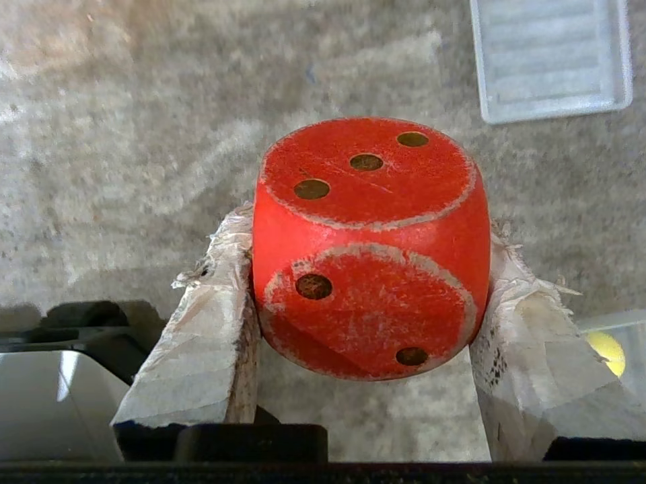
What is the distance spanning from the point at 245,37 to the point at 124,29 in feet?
0.560

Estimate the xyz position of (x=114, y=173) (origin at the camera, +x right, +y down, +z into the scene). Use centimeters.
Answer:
(-29.3, -9.6, 60.3)

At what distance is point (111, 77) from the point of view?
1.959 ft

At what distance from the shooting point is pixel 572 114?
21.95 inches

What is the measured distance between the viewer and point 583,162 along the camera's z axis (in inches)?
22.10

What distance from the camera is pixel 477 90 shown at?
1.858 feet

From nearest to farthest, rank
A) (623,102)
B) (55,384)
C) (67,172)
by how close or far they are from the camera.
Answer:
(55,384) < (623,102) < (67,172)

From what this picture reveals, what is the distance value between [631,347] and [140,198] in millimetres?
693

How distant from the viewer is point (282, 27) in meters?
0.579

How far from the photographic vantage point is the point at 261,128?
58.7 cm

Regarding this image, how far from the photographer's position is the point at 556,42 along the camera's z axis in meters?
0.554

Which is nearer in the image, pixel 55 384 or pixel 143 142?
pixel 55 384

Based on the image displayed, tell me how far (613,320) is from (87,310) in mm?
659

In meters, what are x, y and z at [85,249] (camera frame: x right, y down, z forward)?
(-0.339, 0.010, 0.611)

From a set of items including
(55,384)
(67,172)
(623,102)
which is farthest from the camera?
(67,172)

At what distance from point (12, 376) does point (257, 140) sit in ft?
1.250

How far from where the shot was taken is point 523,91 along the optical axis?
0.560 meters

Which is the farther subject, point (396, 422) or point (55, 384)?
point (396, 422)

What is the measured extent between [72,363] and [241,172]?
1.067 feet

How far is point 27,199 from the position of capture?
61.3 centimetres

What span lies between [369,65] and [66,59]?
0.422 m

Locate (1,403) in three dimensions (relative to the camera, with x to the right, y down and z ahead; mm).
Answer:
(-268, 134, 354)
